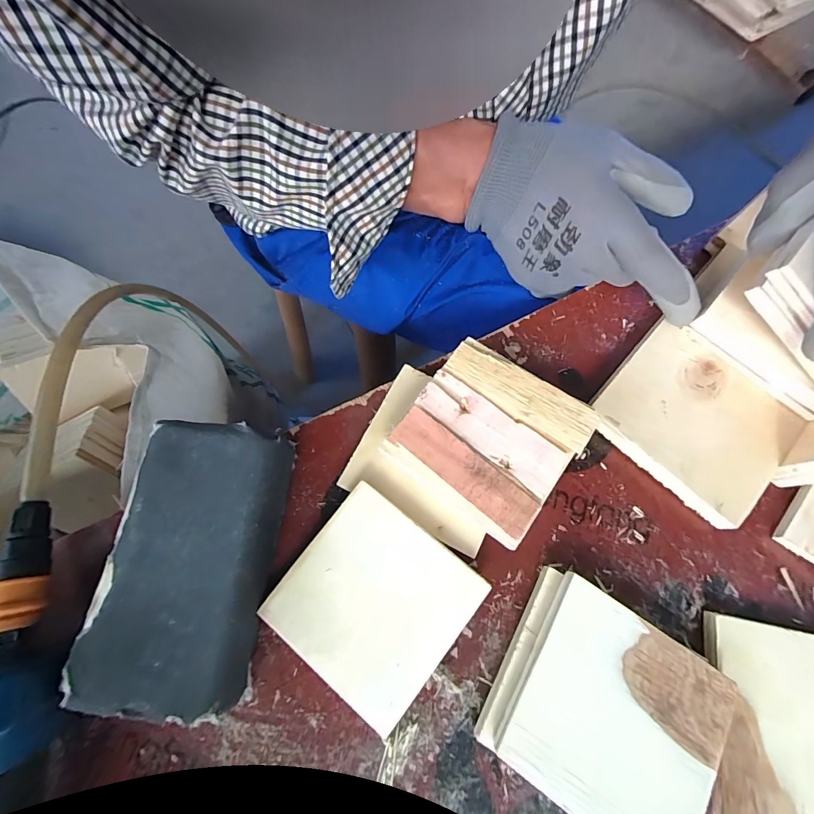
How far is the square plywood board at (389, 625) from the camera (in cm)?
20.3
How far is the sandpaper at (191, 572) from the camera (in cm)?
20.7
